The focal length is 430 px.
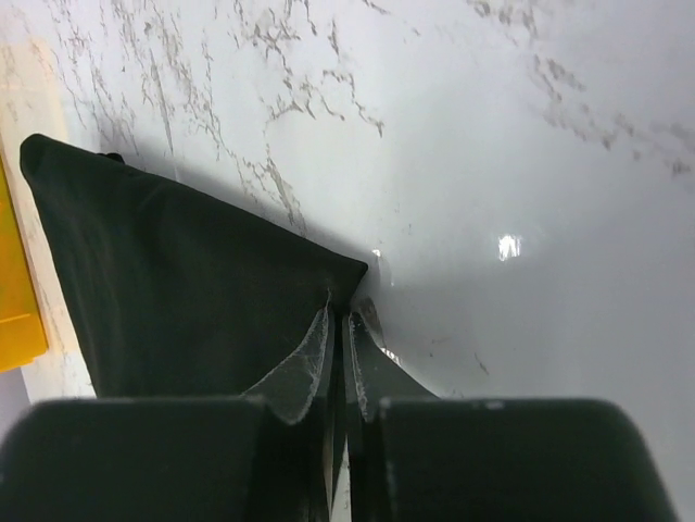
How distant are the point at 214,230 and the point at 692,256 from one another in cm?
16.0

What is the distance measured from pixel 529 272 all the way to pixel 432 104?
53 millimetres

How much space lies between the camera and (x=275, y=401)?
0.08 meters

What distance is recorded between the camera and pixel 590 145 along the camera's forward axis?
95 millimetres

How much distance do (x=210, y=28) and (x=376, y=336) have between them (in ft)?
0.47

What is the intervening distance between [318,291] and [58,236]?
0.22 meters

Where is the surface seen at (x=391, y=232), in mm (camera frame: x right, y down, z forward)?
(15, -9, 135)

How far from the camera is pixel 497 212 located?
0.11 meters

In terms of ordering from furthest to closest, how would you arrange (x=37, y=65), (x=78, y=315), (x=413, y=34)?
(x=37, y=65) → (x=78, y=315) → (x=413, y=34)

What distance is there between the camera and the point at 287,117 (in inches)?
6.16

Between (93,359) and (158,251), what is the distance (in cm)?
13.1

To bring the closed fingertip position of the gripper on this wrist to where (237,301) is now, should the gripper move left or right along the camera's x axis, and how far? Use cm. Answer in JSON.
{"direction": "left", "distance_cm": 4.4}

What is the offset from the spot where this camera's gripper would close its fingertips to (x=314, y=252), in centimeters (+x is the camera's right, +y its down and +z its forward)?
(-0.9, -2.4, 0.5)

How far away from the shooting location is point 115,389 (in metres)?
0.27

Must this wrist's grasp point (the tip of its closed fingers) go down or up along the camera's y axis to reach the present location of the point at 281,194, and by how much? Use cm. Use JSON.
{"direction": "up", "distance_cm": 4.7}

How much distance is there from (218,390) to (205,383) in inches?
0.40

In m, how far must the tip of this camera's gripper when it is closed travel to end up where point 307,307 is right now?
0.02

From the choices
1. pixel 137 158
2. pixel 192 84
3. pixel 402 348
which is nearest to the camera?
pixel 402 348

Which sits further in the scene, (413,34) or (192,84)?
(192,84)

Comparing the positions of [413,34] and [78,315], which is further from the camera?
[78,315]

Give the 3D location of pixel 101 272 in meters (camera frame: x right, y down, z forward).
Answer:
(-0.143, 0.006, 0.248)

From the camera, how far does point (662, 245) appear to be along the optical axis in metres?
0.09

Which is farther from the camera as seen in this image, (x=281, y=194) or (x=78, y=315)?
(x=78, y=315)

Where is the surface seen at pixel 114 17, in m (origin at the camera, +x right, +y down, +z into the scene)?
(-0.126, -0.133, 0.229)

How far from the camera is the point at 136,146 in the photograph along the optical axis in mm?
241

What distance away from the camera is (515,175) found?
10.7 centimetres

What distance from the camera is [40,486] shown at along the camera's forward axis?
3.0 centimetres
